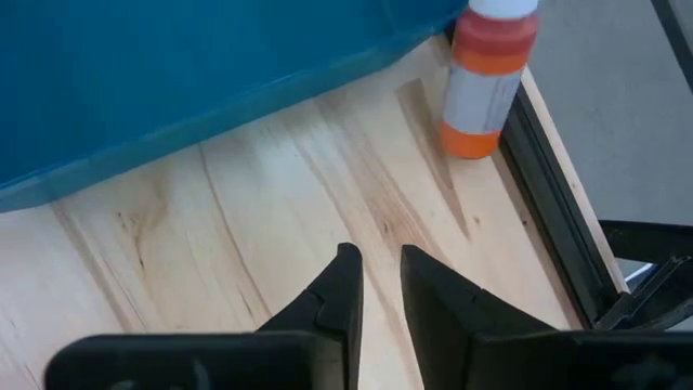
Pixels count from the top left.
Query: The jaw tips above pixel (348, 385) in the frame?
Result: yes
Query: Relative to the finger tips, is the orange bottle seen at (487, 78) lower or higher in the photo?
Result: higher
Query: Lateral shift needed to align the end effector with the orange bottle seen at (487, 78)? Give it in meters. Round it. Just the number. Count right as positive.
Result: +0.06
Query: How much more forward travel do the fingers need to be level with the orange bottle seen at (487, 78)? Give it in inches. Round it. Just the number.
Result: 4
